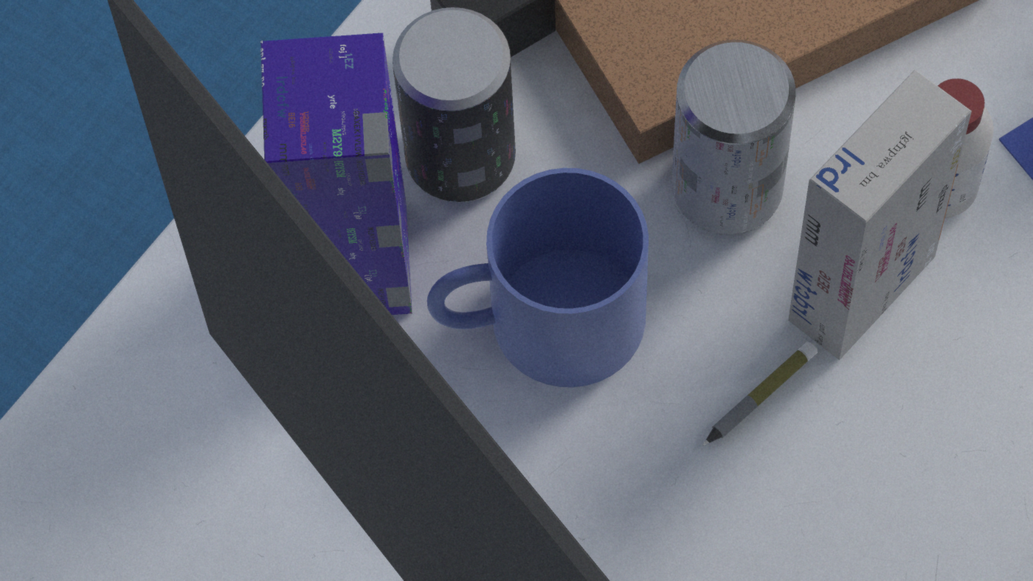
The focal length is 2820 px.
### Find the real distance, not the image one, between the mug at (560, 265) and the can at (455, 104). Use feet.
0.4 ft

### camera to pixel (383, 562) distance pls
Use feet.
5.2 ft

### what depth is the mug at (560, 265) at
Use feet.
5.4 ft

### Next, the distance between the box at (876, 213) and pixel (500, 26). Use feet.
1.0 ft

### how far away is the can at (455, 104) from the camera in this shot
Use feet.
5.1 ft

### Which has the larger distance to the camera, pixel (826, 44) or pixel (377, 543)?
Pixel (826, 44)

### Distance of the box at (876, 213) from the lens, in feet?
4.8 ft

